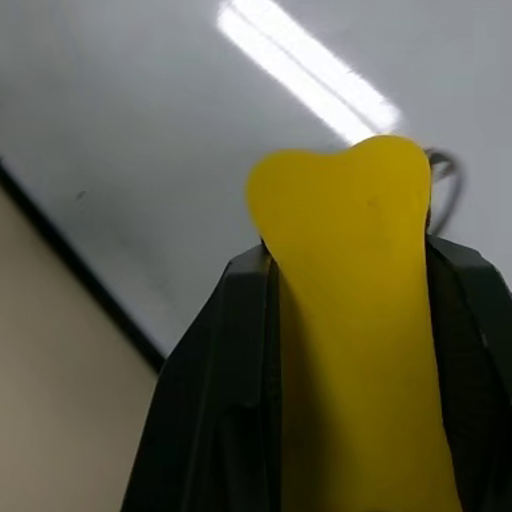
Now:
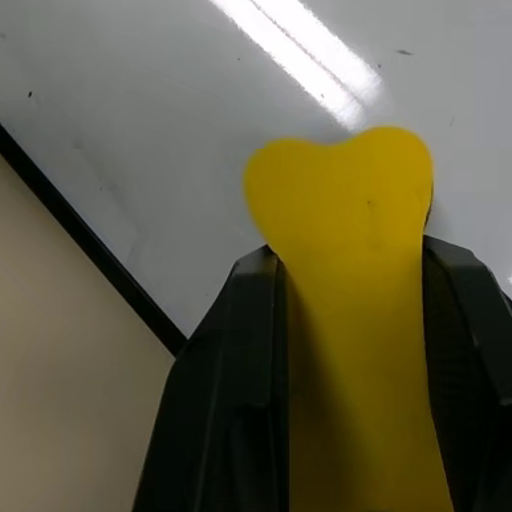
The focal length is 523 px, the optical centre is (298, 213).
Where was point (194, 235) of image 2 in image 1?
hidden
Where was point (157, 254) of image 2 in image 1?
hidden
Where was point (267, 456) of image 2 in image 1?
on the gripper
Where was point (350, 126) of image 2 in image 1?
hidden
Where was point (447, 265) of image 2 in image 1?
on the gripper
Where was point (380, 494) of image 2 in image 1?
moved
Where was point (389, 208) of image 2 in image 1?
moved
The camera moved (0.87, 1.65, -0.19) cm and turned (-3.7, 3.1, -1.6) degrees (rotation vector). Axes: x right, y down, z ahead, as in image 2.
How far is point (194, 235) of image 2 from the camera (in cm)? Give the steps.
In image 1: hidden, so can't triangulate
Depth: about 11.6 cm
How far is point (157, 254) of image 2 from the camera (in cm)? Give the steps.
In image 1: hidden, so can't triangulate
Depth: about 11.6 cm
